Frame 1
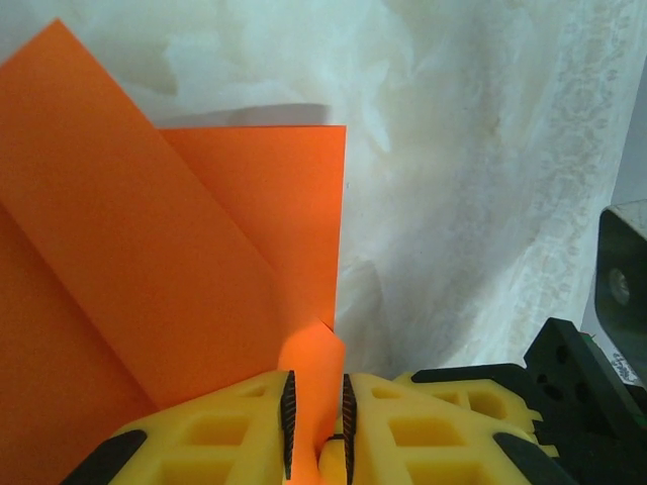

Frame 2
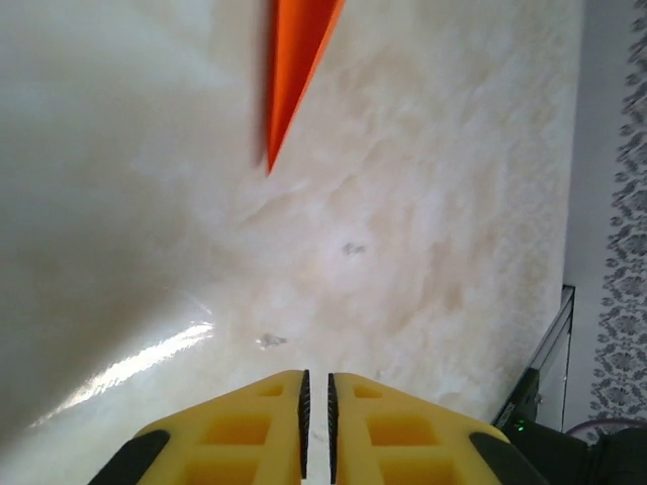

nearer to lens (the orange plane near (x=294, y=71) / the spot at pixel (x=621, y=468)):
the orange plane near (x=294, y=71)
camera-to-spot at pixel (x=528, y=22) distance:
302 mm
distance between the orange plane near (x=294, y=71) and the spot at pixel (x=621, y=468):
372 mm
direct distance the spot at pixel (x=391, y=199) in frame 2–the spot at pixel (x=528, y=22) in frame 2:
227 mm
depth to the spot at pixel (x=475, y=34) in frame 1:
145 mm
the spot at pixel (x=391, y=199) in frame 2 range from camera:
187 mm
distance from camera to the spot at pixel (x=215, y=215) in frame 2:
117 mm
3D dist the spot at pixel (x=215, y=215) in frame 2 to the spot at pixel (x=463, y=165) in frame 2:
178 mm
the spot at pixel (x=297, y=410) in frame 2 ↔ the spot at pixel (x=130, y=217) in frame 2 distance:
63 mm
